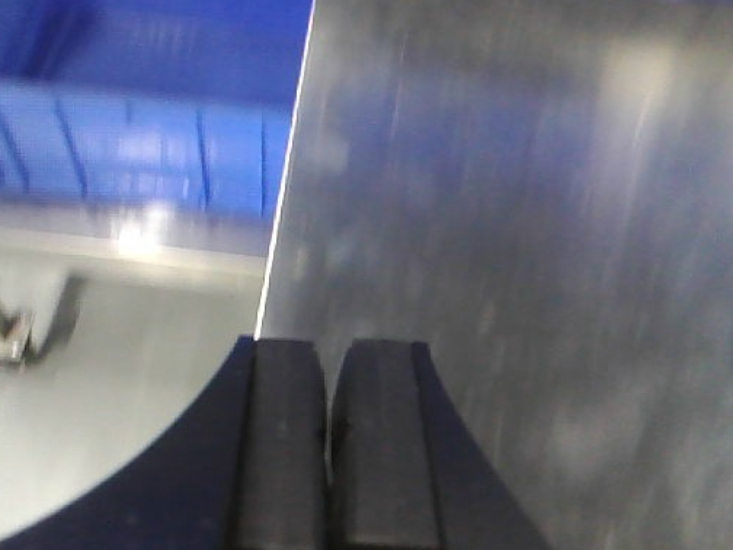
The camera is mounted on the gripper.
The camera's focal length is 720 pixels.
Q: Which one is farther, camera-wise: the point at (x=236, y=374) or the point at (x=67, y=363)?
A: The point at (x=67, y=363).
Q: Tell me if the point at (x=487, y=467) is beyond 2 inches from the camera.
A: Yes.
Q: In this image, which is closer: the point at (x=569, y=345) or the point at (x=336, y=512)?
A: The point at (x=336, y=512).
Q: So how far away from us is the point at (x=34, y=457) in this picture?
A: About 41.6 inches.
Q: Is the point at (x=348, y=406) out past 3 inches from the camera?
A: Yes.
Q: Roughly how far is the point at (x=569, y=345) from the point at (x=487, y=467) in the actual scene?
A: About 8.7 inches.
